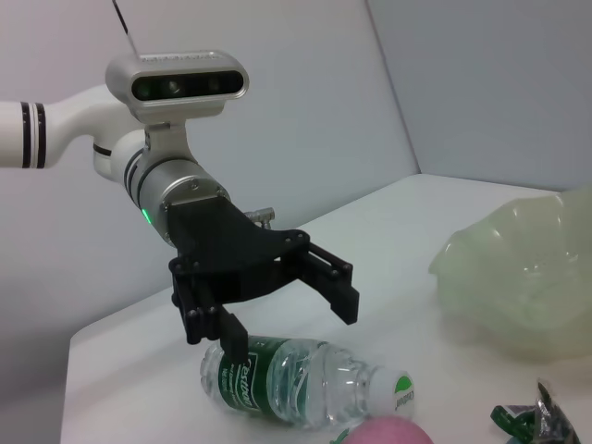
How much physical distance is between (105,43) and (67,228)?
0.849 ft

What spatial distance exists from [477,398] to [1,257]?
2.154 feet

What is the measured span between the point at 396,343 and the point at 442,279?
0.072m

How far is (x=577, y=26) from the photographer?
0.544 m

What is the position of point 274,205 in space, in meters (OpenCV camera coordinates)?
(-0.045, -0.028, 0.897)

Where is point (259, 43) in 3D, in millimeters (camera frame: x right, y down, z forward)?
(-62, -264, 824)

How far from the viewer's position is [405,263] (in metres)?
0.629

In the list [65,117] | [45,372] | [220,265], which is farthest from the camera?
[45,372]

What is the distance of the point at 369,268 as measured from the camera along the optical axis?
0.649 metres

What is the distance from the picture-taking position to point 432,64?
30.50 inches

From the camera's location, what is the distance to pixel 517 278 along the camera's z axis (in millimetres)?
494

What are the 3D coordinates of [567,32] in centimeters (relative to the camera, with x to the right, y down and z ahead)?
(26.2, -18.8, 55.8)

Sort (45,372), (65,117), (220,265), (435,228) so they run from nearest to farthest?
(220,265) < (65,117) < (435,228) < (45,372)

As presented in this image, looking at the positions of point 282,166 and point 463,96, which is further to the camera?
point 282,166

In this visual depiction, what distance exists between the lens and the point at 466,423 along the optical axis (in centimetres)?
36.5

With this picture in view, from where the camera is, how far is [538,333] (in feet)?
1.145

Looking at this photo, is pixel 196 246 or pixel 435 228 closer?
pixel 196 246

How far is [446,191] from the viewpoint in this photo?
80.7 cm

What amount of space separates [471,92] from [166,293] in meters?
0.504

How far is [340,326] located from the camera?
54.2 centimetres

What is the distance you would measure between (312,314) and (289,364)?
0.187 m

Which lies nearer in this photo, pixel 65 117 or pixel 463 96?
pixel 65 117

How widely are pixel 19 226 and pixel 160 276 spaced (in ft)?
0.668
